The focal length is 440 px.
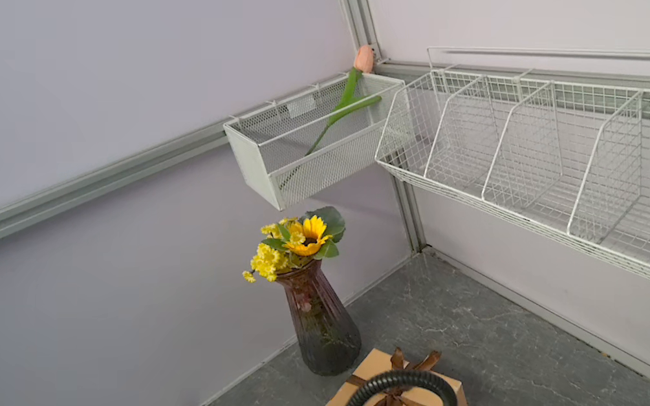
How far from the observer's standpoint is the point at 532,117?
54.1cm

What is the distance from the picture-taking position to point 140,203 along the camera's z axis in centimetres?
75.0

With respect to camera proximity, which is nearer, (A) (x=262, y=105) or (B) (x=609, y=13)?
(B) (x=609, y=13)

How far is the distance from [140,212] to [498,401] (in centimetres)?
60.5

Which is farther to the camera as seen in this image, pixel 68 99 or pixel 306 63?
pixel 306 63

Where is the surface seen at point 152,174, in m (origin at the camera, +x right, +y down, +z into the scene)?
(-0.247, -0.038, 0.749)

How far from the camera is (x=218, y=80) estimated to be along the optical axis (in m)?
0.76

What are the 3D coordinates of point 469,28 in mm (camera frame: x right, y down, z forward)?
(208, -232, 602)

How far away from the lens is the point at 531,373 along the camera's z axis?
59.8cm

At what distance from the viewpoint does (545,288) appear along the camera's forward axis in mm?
658

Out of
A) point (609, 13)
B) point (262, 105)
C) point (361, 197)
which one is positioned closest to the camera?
point (609, 13)

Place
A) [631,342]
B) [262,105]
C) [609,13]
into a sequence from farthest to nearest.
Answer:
1. [262,105]
2. [631,342]
3. [609,13]

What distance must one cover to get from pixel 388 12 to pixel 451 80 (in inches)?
7.16

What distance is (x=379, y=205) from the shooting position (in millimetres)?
947

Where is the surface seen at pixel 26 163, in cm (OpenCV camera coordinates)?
(-37.6, -4.5, 69.2)

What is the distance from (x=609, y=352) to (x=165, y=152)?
0.73 m

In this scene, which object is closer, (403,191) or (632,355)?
(632,355)

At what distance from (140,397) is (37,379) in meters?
0.14

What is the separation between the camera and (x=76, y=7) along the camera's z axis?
0.68 meters

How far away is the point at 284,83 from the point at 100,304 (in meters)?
0.44

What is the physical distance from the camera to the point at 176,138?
0.75 metres

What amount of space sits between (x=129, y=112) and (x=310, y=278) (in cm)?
34.2

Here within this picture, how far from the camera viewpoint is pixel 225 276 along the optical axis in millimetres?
833
